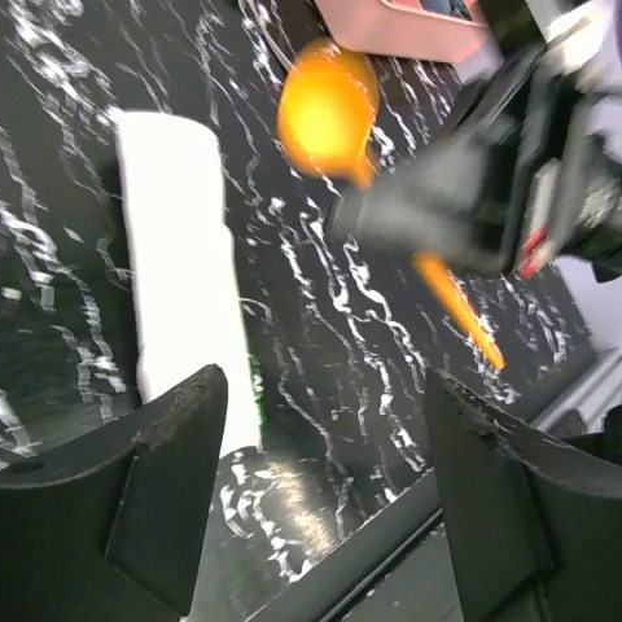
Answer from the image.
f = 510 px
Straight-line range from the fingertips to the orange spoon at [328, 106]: 11.9 centimeters.
